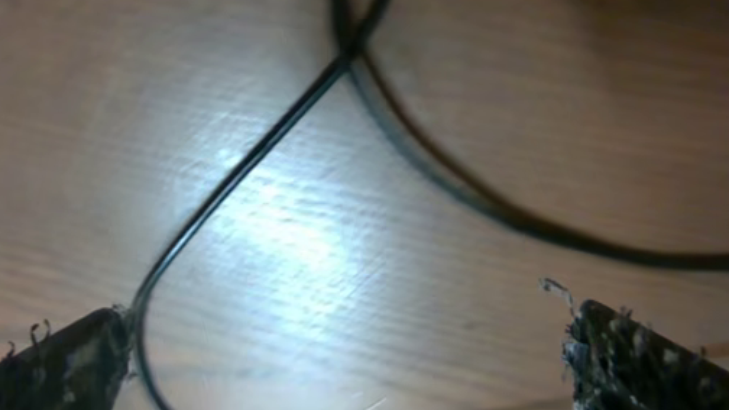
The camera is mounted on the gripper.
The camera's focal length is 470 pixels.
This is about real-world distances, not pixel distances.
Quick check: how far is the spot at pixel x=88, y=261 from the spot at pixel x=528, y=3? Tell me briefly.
~7.8 inches
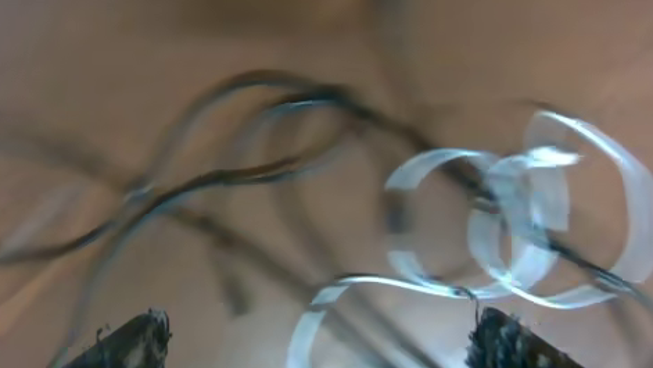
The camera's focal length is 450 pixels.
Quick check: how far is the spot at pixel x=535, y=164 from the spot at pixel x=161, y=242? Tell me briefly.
~10.3 inches
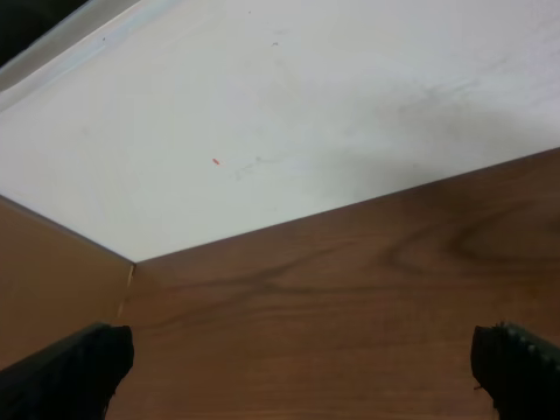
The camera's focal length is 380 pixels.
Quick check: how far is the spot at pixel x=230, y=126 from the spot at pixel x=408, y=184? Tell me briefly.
~10.1 inches
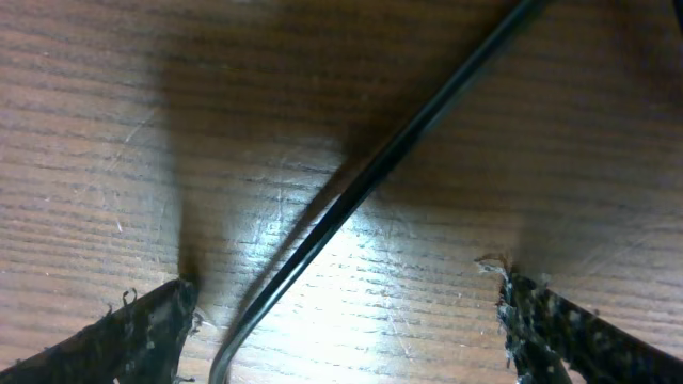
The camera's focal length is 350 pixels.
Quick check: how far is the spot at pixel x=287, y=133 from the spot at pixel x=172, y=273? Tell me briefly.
~2.1 inches
